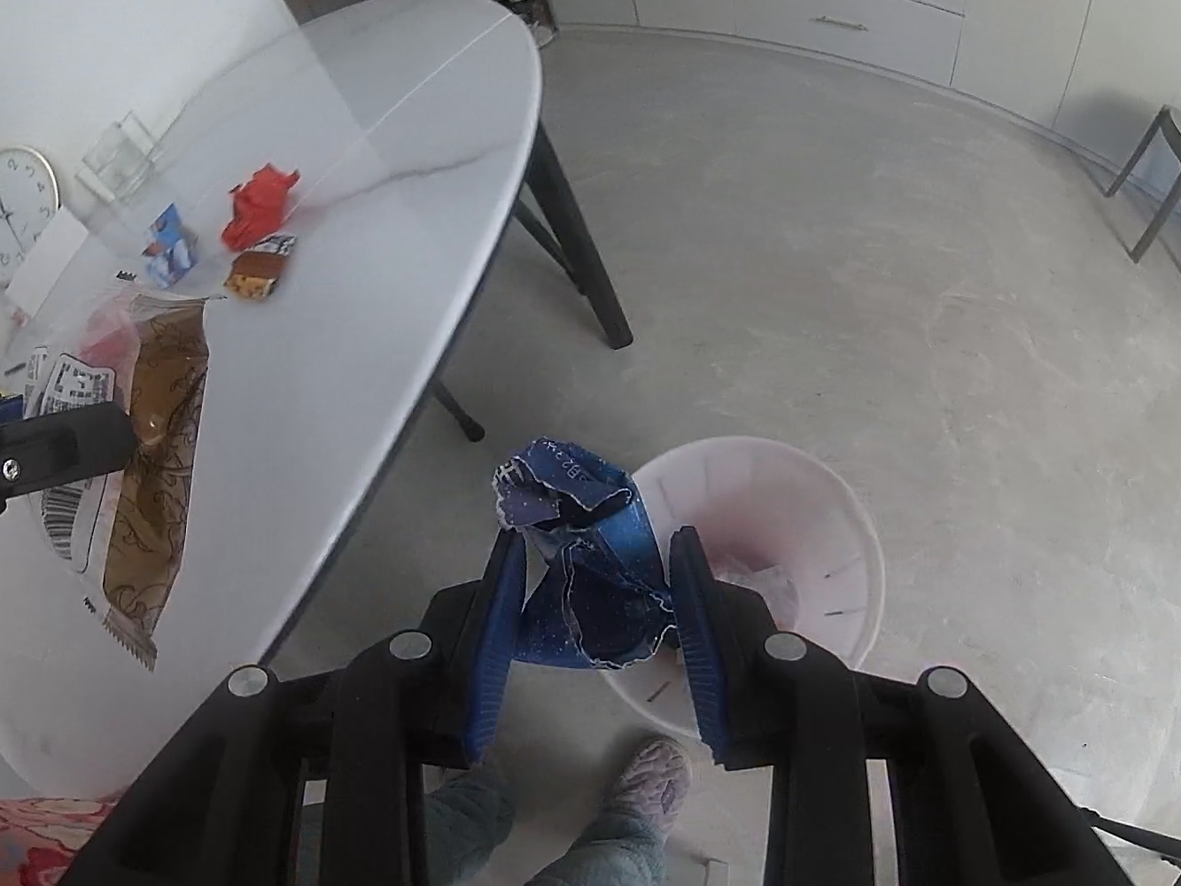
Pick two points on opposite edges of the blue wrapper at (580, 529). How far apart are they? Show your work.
Physical size ≈ 5.1 cm
Edges: (569, 443), (600, 668)
Size in the image = sqrt((600 - 569)^2 + (668 - 443)^2) = 227 px
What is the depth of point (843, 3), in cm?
128.6
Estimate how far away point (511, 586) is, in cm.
9.9
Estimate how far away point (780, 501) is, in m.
0.506
